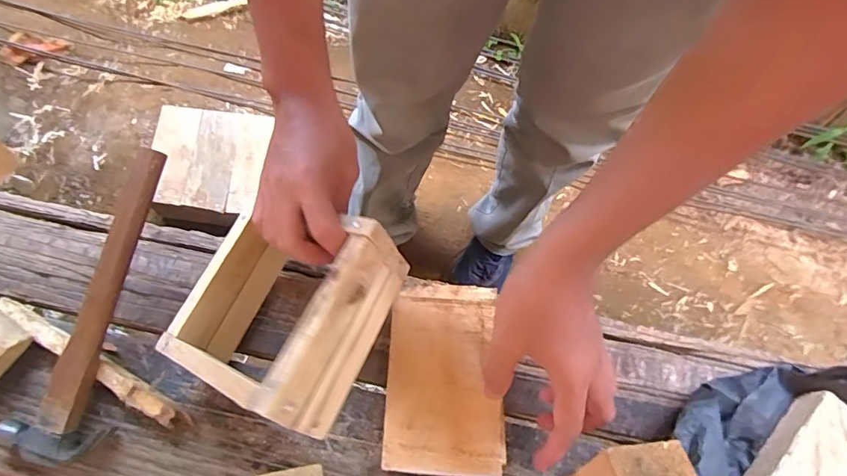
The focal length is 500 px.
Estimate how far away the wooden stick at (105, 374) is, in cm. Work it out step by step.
Edges: (2, 297), (187, 422)
Physical span ~ 20.0 cm
Apparent span = sqrt((187 - 2)**2 + (422 - 297)**2) = 223 px
Distance from the camera = focal length * physical span / apparent span = 500 * 20.0 / 223 = 44.8 cm
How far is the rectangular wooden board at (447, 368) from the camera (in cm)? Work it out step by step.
Edges: (455, 285), (442, 475)
Physical span ~ 17.1 cm
Apparent span = sqrt((455 - 442)**2 + (475 - 285)**2) = 190 px
Distance from the camera = focal length * physical span / apparent span = 500 * 17.1 / 190 = 45.0 cm
